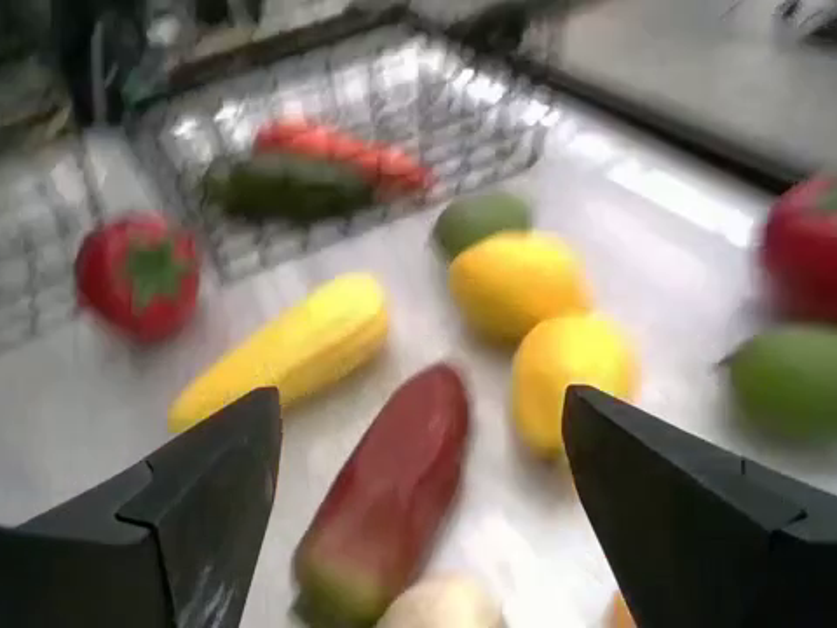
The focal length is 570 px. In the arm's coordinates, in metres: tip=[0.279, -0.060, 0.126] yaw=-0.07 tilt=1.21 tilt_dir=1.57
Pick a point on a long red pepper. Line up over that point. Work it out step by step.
Long red pepper: pixel (389, 471)
Spot straight below the gripper: (458, 613)
Offset right in the image ~ -0.021 m
Offset up in the image ~ 0.055 m
Image right, in the arm's axes = (cos(yaw), sin(yaw)) = (cos(-0.07), sin(-0.07)) = (0.998, -0.070)
Image up, in the arm's axes = (-sin(yaw), cos(yaw)) = (0.070, 0.998)
Move = offset right * image right + offset up * image up = -0.021 * (0.998, -0.070) + 0.055 * (0.070, 0.998) = (-0.017, 0.056) m
New position = tip + move = (0.279, -0.060) + (-0.017, 0.056) = (0.262, -0.004) m
Length of the move = sqrt((-0.017)**2 + 0.056**2) = 0.059 m
Lined up before moving (within 0.02 m)? 0.059 >= 0.02, so no
